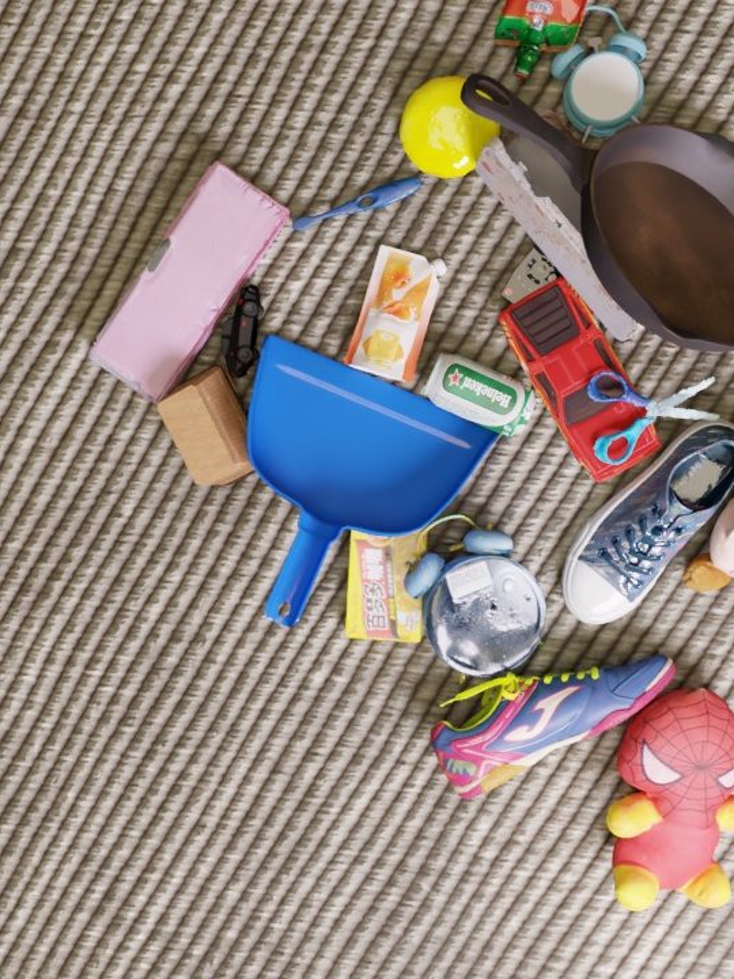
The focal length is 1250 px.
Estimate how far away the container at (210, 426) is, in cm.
121.4
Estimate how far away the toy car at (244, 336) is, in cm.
121.7
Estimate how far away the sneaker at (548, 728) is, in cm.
118.4
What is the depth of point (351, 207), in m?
1.197
